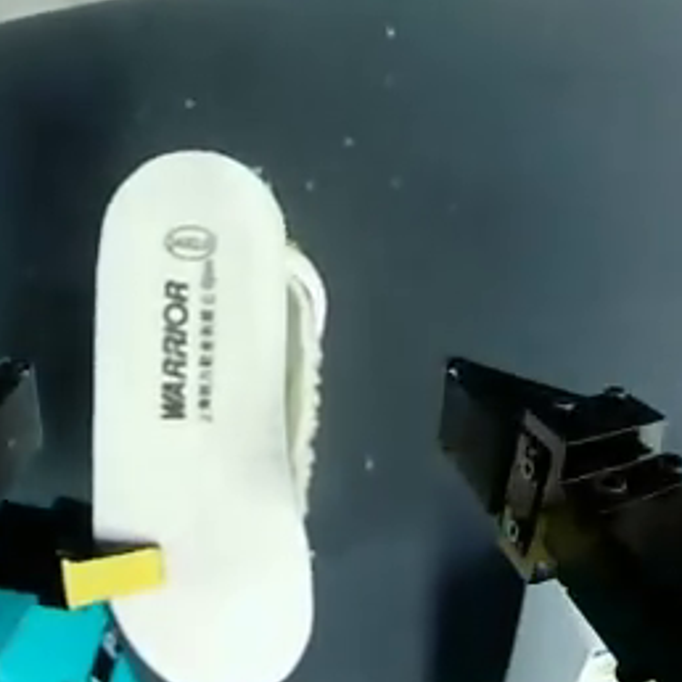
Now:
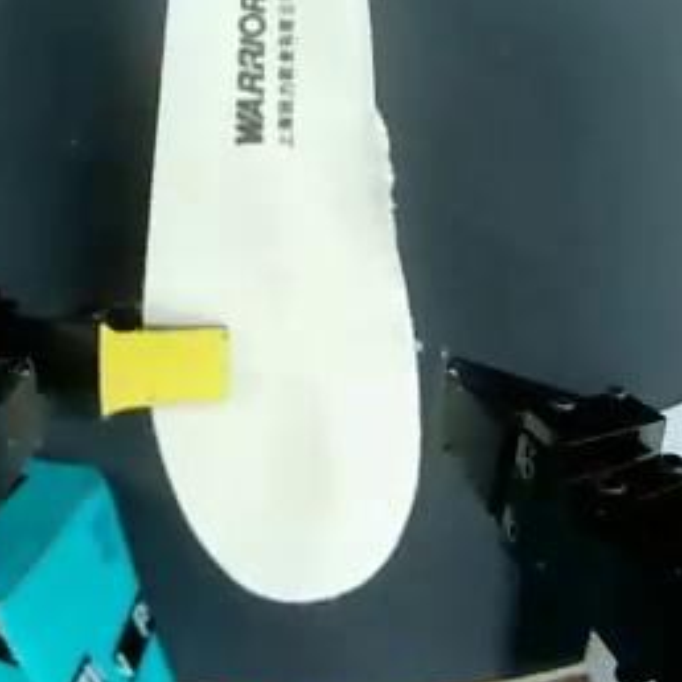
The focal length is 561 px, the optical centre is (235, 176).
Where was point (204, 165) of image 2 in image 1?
[135, 431]
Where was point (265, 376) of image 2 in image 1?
[189, 571]
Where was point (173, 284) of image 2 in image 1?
[114, 514]
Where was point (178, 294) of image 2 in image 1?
[119, 520]
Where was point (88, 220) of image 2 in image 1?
[49, 337]
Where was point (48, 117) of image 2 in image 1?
[8, 242]
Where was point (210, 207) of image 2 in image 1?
[142, 463]
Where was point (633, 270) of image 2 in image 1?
hidden
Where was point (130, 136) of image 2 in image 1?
[84, 269]
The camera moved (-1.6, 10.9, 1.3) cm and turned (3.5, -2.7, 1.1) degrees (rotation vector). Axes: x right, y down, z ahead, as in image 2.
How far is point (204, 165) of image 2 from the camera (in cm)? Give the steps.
Match in image 1: (135, 431)
Lens distortion: too large to triangulate
Estimated depth ≈ 16.9 cm
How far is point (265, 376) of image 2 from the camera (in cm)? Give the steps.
Match in image 1: (189, 571)
Lens distortion: too large to triangulate
Estimated depth ≈ 15.9 cm
